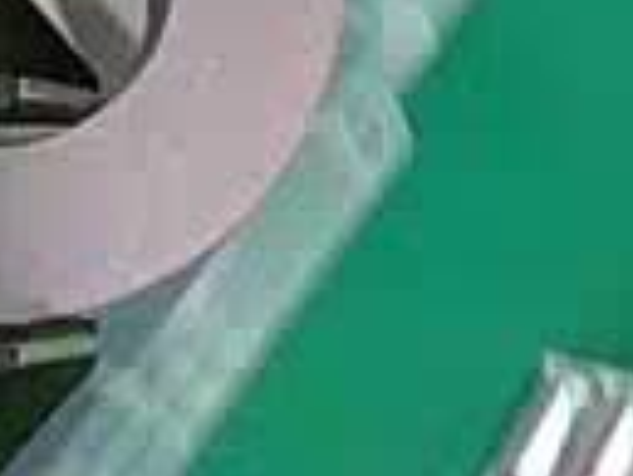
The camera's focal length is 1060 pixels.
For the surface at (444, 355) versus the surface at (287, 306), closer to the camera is the surface at (287, 306).
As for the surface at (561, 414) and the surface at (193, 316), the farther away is the surface at (561, 414).
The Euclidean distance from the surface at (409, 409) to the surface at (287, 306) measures 0.250m.
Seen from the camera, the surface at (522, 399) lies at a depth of 0.598m.
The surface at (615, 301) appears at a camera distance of 0.648m.
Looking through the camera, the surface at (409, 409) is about 0.541m away.
